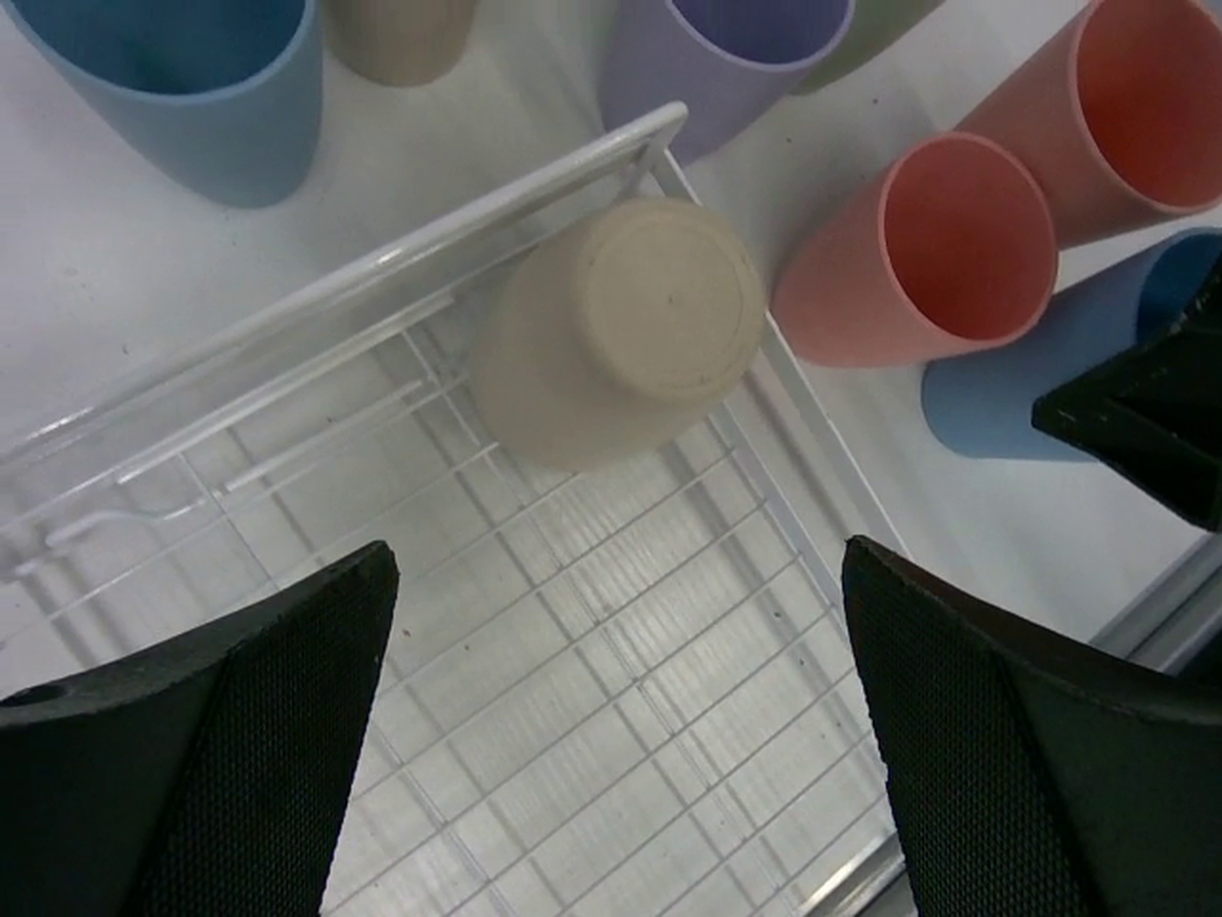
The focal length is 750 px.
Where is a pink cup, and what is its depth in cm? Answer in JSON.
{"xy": [936, 266], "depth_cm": 32.5}
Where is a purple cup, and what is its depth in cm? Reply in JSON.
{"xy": [728, 58], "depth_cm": 24.2}
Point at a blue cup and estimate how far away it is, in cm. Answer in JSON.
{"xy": [201, 96], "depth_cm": 19.7}
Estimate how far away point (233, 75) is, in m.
0.28
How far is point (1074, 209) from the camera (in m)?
0.28
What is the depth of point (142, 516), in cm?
27.6
